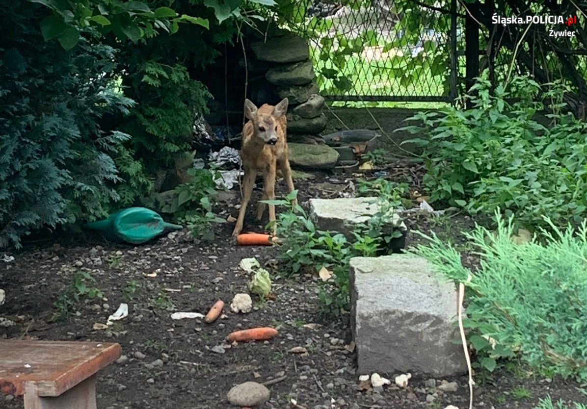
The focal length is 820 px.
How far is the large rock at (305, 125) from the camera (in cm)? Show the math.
Opposite edges: (287, 128), (327, 123)
True size ~ 40.8 cm
Size in the image = sqrt((327 - 287)**2 + (128 - 123)**2) = 40 px
Distance = focal length * true size / size in the image = 820 * 40.8 / 40 = 836.4 cm
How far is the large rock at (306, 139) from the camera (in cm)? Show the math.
Opposite edges: (287, 138), (324, 140)
True size ~ 37.6 cm
Size in the image = sqrt((324 - 287)**2 + (140 - 138)**2) = 37 px
Distance = focal length * true size / size in the image = 820 * 37.6 / 37 = 833.3 cm
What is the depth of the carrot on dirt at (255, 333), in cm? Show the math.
Opposite edges: (226, 336), (278, 332)
True size ~ 28.7 cm
Size in the image = sqrt((278 - 226)**2 + (336 - 332)**2) = 52 px
Distance = focal length * true size / size in the image = 820 * 28.7 / 52 = 452.6 cm
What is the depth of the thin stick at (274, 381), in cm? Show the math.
Opposite edges: (263, 384), (287, 376)
True size ~ 12.8 cm
Size in the image = sqrt((287 - 263)**2 + (384 - 376)**2) = 25 px
Distance = focal length * true size / size in the image = 820 * 12.8 / 25 = 419.8 cm
